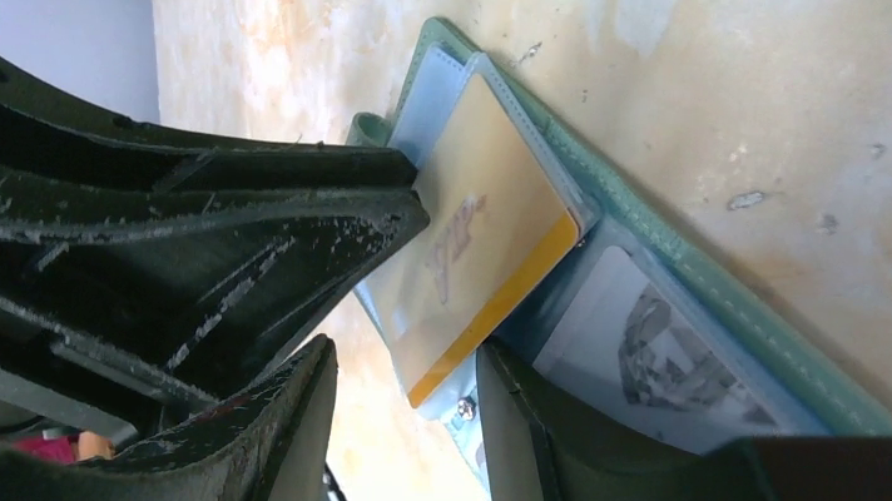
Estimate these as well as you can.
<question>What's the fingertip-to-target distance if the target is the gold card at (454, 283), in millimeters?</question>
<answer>22mm.</answer>
